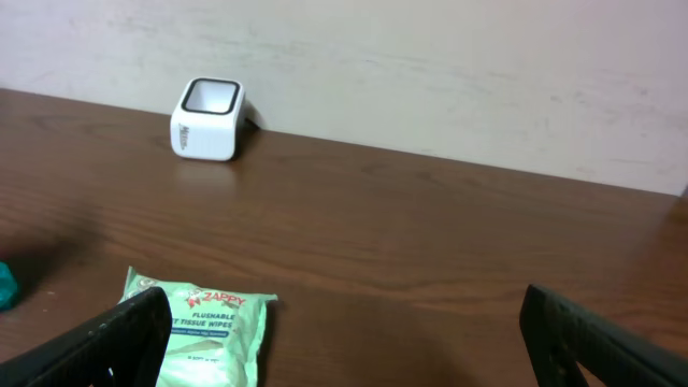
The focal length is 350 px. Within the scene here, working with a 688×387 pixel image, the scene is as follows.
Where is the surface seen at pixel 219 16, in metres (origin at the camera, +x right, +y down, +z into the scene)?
(-0.187, -0.271, 0.535)

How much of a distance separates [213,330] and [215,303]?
0.02 metres

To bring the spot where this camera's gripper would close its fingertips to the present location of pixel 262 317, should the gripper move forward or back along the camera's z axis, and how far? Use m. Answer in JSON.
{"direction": "forward", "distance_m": 0.154}

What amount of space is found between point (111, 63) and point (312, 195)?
43.8cm

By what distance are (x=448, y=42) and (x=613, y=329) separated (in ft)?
1.74

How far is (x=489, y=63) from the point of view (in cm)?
53.1

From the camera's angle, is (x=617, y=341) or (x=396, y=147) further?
(x=396, y=147)

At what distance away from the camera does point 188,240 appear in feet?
1.15

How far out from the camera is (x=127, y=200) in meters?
0.40

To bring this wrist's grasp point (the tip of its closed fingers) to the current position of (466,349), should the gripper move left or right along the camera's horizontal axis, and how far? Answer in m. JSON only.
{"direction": "right", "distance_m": 0.100}

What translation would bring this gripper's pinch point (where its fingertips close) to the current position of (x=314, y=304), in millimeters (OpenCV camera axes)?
(-23, 62, 205)

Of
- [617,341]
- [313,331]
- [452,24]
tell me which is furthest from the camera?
[452,24]

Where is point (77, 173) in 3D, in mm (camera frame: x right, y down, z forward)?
(-325, -23, 427)

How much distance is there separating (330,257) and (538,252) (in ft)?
0.81

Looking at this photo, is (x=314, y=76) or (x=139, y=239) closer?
(x=139, y=239)

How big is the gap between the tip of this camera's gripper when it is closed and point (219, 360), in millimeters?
160

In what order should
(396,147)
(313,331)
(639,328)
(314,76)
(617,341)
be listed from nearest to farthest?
(617,341) < (313,331) < (639,328) < (314,76) < (396,147)

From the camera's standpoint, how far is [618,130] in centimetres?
56.3

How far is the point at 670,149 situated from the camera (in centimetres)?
57.1

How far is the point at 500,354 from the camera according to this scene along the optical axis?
27.8cm

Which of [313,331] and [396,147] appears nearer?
[313,331]

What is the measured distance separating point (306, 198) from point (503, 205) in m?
0.28

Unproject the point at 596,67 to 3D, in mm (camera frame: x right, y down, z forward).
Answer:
(385, -188, 521)

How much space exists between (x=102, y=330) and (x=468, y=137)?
0.59 metres

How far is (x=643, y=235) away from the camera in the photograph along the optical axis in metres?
0.47

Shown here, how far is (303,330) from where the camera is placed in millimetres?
276

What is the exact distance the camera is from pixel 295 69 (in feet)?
1.84
